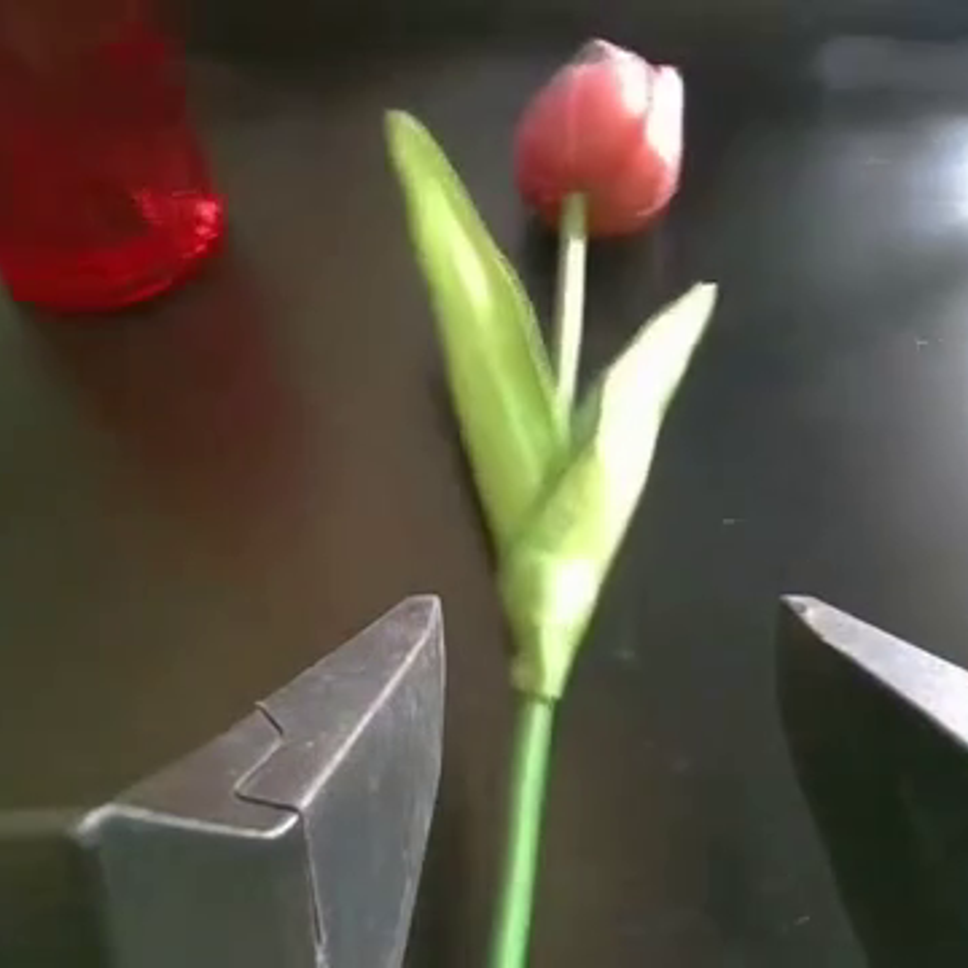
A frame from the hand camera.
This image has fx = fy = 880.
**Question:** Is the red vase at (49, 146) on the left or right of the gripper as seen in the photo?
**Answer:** left

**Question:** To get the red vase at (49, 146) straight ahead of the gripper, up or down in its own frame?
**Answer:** up

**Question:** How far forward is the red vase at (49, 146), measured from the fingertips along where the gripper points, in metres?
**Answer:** 0.074

